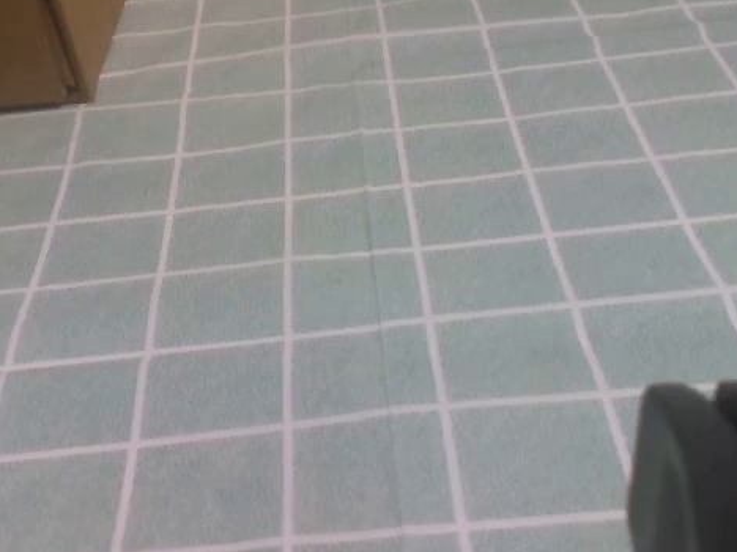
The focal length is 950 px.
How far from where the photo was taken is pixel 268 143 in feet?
1.36

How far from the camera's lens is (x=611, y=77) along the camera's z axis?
1.427ft

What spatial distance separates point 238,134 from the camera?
1.380 ft

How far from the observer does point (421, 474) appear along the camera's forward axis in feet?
0.90

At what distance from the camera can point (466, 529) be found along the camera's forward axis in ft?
0.85

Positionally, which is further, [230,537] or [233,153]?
[233,153]

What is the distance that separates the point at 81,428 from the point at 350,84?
0.723 ft

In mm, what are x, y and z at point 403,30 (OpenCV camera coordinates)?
(18, -125, 484)

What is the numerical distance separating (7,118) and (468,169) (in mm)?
219

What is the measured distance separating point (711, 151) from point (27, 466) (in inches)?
11.03

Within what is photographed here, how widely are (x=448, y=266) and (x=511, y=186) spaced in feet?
0.18

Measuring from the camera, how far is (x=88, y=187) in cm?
39.6

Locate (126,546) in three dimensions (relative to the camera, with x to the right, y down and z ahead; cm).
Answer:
(-6.7, 7.5, 26.2)

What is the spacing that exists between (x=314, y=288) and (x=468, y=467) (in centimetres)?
9.5

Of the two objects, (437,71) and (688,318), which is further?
(437,71)

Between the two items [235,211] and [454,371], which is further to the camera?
[235,211]

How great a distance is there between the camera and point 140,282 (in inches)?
13.72

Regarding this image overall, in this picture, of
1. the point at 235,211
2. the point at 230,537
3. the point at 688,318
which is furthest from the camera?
the point at 235,211

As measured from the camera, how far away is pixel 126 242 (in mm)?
366

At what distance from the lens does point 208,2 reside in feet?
1.72

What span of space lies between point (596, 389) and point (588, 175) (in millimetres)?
114

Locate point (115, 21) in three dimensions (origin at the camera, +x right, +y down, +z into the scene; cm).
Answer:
(-13.5, -13.6, 50.5)

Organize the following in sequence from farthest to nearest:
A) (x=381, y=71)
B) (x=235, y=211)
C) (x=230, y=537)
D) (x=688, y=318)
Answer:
(x=381, y=71) → (x=235, y=211) → (x=688, y=318) → (x=230, y=537)
